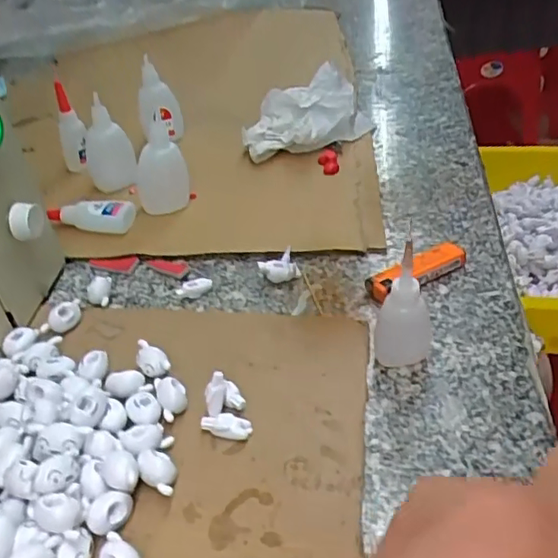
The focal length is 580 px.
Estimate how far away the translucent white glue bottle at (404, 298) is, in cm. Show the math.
Opposite edges: (410, 222), (410, 364)
Actual size across the line of sight ≈ 8.7 cm
Apparent size = 364 − 222 = 142 px
Distance from the camera = focal length × actual size / apparent size = 580 × 8.7 / 142 = 35.5 cm
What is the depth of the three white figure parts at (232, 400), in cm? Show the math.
Opposite edges: (220, 371), (220, 438)
Actual size across the line of sight ≈ 3.9 cm
Apparent size = 438 − 371 = 67 px
Distance from the camera = focal length × actual size / apparent size = 580 × 3.9 / 67 = 33.8 cm
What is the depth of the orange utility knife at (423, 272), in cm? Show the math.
Opposite edges: (367, 292), (464, 249)
Actual size across the line of sight ≈ 8.0 cm
Apparent size = √((464 − 367)² + (292 − 249)²) = 106 px
Distance from the camera = focal length × actual size / apparent size = 580 × 8.0 / 106 = 43.8 cm
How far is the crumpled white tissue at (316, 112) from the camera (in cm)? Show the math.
Opposite edges: (243, 146), (354, 90)
Actual size across the line of sight ≈ 12.9 cm
Apparent size = √((354 − 243)² + (146 − 90)²) = 124 px
Distance from the camera = focal length × actual size / apparent size = 580 × 12.9 / 124 = 60.3 cm
